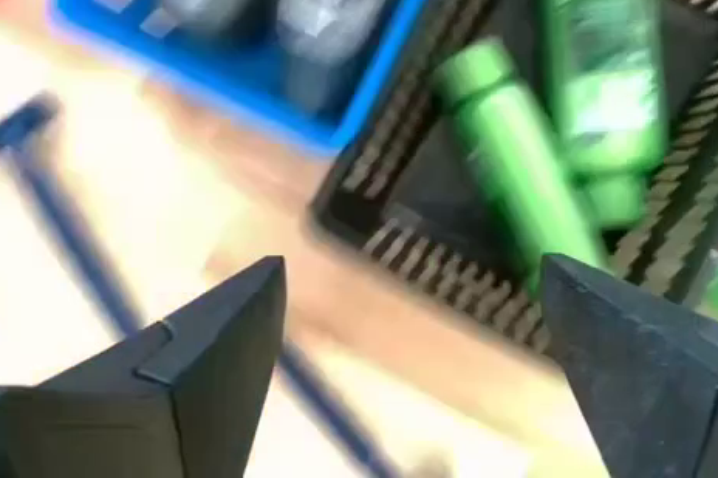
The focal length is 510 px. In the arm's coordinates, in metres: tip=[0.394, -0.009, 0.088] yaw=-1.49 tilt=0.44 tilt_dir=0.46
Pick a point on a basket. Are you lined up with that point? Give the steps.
Basket: pixel (410, 215)
Spot straight below the gripper: (441, 260)
Error right in the picture ≈ -0.013 m
Error up in the picture ≈ 0.016 m
Picture right, in the arm's axes = (cos(yaw), sin(yaw)) = (cos(-1.49), sin(-1.49)) = (0.081, -0.997)
Picture up, in the arm's axes = (-sin(yaw), cos(yaw)) = (0.997, 0.081)
Move = error right × picture right + error up × picture up = -0.013 × (0.081, -0.997) + 0.016 × (0.997, 0.081) = (0.015, 0.014) m
New position = tip + move = (0.394, -0.009) + (0.015, 0.014) = (0.409, 0.005) m
Distance to move = √(0.015² + 0.014²) = 0.021 m
Lined up (within 0.02 m)? 0.021 ≥ 0.02, so no
